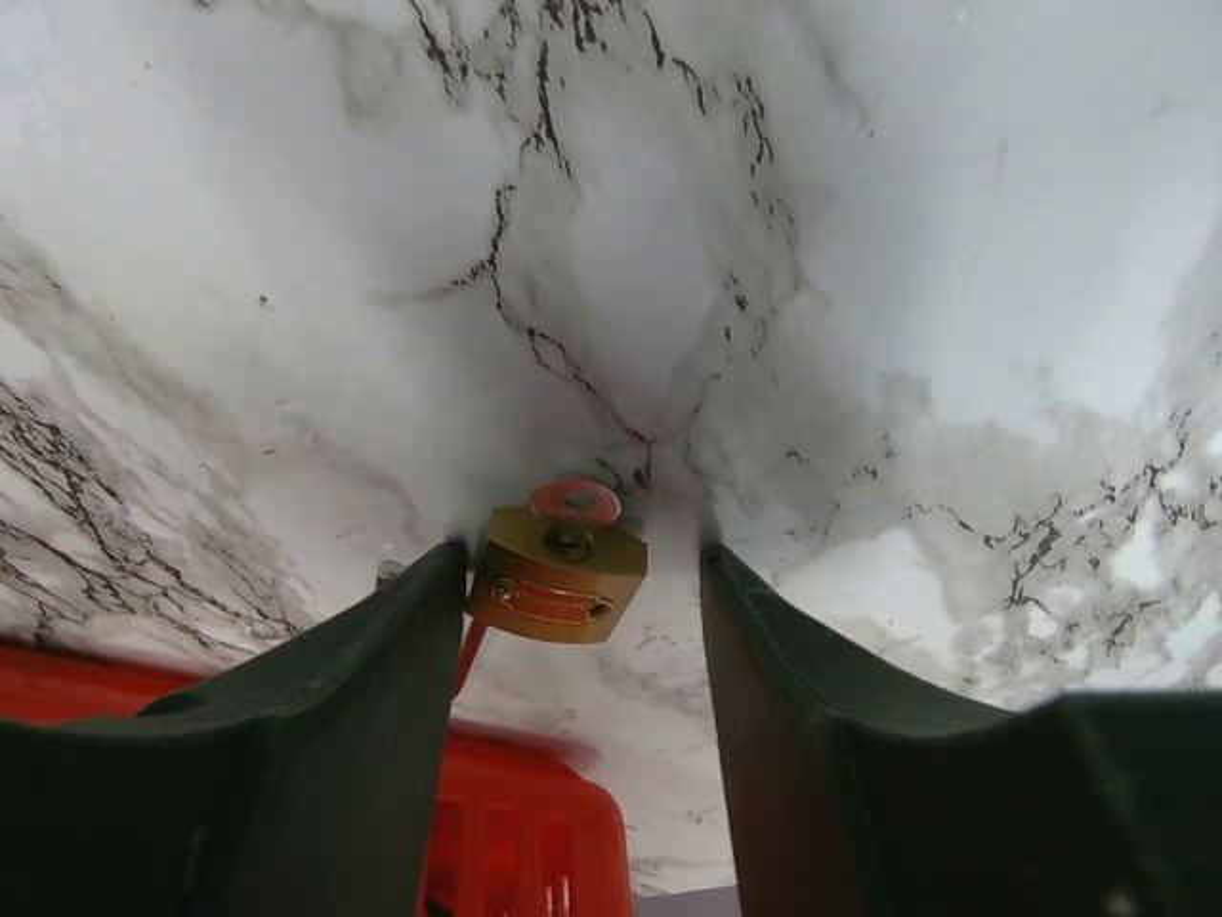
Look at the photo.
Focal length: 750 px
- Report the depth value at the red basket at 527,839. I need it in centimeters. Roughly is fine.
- About 19 cm
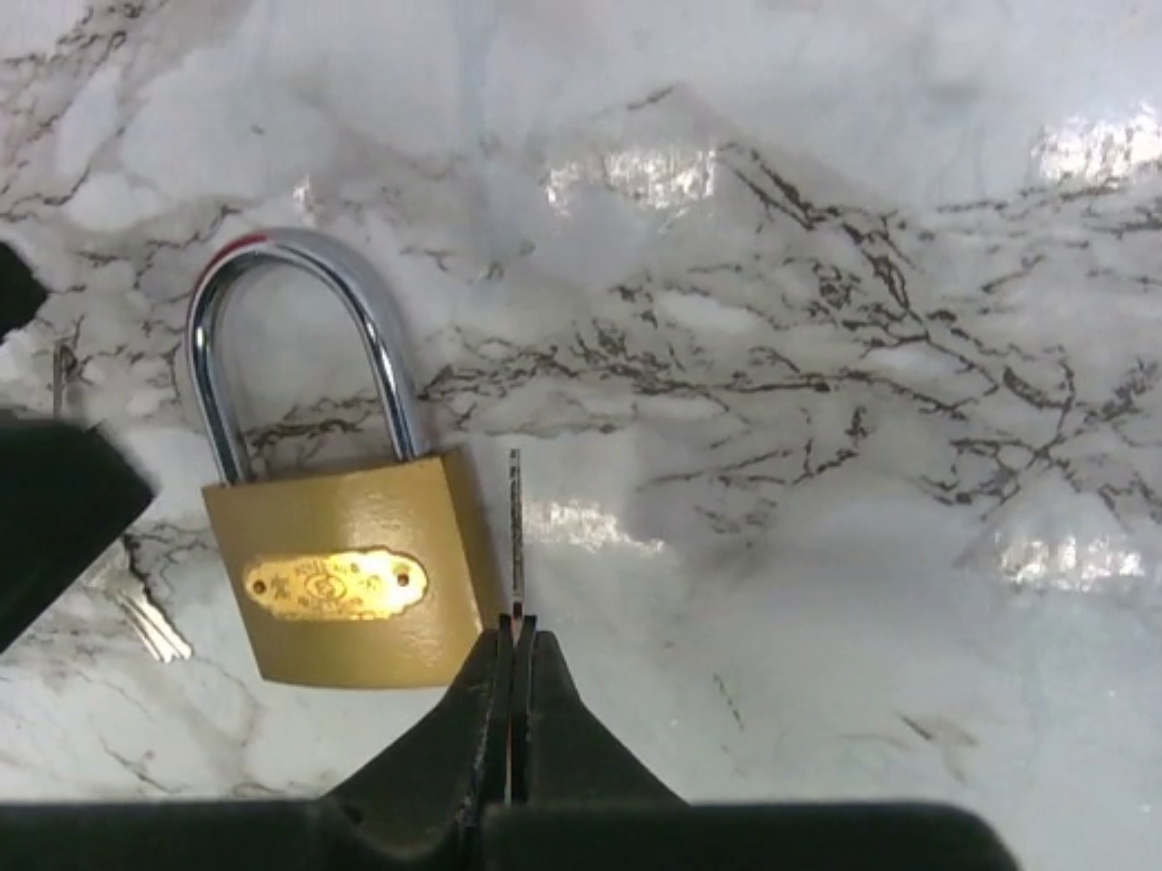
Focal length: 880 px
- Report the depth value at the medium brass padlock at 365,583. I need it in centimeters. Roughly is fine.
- About 19 cm
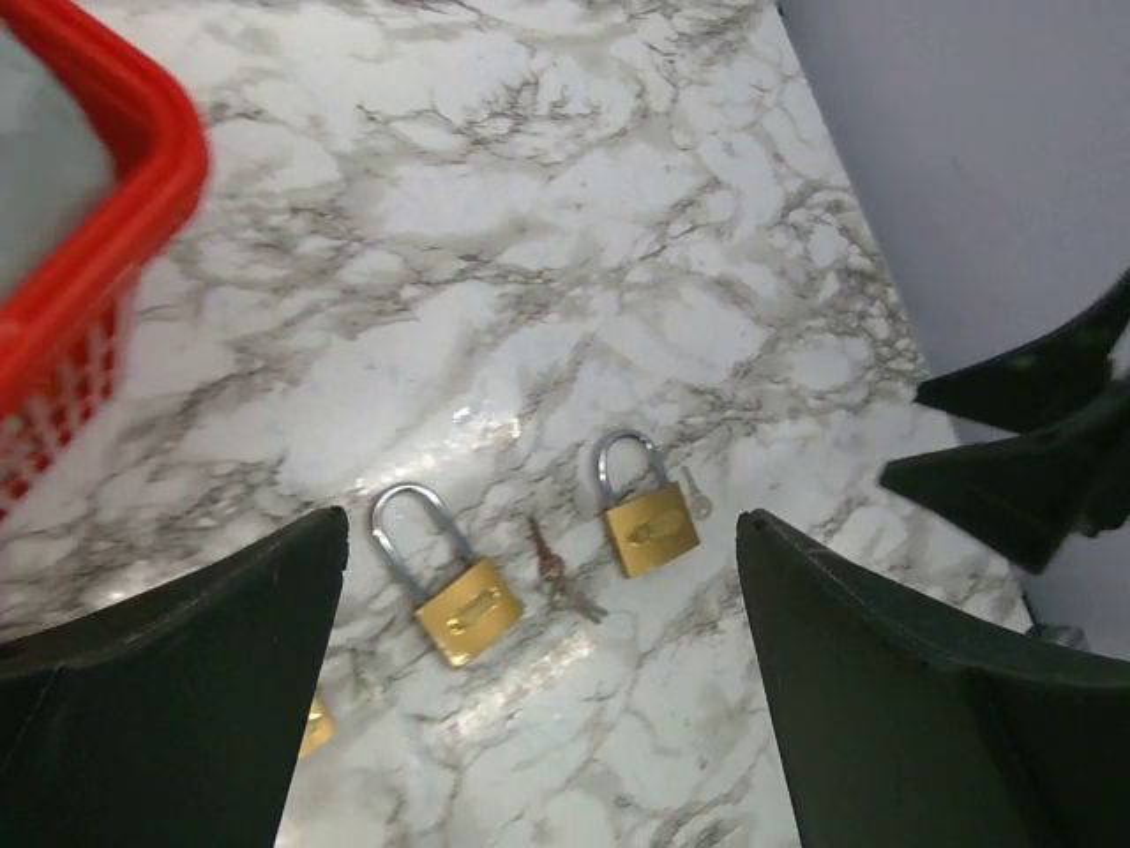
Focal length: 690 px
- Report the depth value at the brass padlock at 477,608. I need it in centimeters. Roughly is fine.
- About 43 cm
